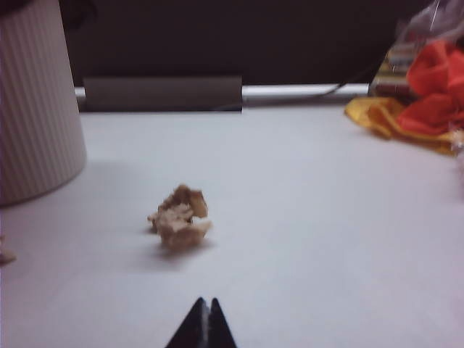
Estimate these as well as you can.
* **lateral correction for the white ribbed trash can:** 233 millimetres to the left.
* **the white ribbed trash can forward offset from the jaw tips along the approach axis:** 293 millimetres.
